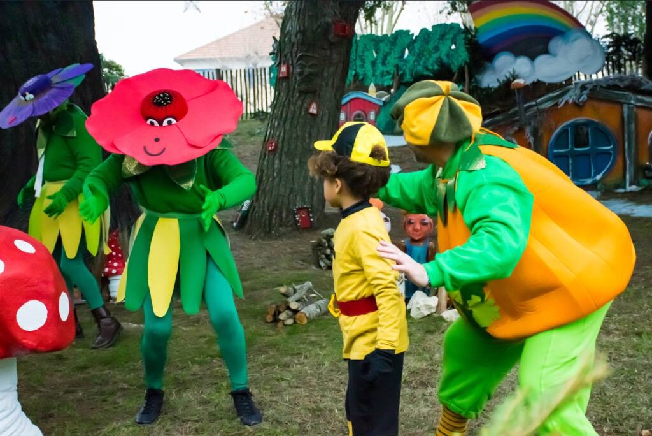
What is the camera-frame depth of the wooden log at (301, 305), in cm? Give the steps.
Edge pixels: (288, 306), (312, 302)
Real span across the line of sight ~ 17.9 cm
Apparent span = sqrt((312 - 288)**2 + (306 - 302)**2) = 24 px
Focal length ~ 710 px
Depth = focal length * real span / apparent span = 710 * 17.9 / 24 = 529.5 cm
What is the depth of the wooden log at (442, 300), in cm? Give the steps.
Edge pixels: (442, 287), (441, 313)
Real span across the line of sight ~ 18.6 cm
Apparent span = sqrt((442 - 441)**2 + (313 - 287)**2) = 26 px
Depth = focal length * real span / apparent span = 710 * 18.6 / 26 = 507.9 cm
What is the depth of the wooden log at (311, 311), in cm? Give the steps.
Edge pixels: (295, 321), (327, 302)
Real span across the line of sight ~ 26.7 cm
Apparent span = sqrt((327 - 295)**2 + (321 - 302)**2) = 37 px
Depth = focal length * real span / apparent span = 710 * 26.7 / 37 = 512.4 cm
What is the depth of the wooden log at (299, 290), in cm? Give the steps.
Edge pixels: (309, 281), (291, 301)
Real span across the line of sight ~ 20.7 cm
Apparent span = sqrt((309 - 291)**2 + (301 - 281)**2) = 27 px
Depth = focal length * real span / apparent span = 710 * 20.7 / 27 = 544.3 cm
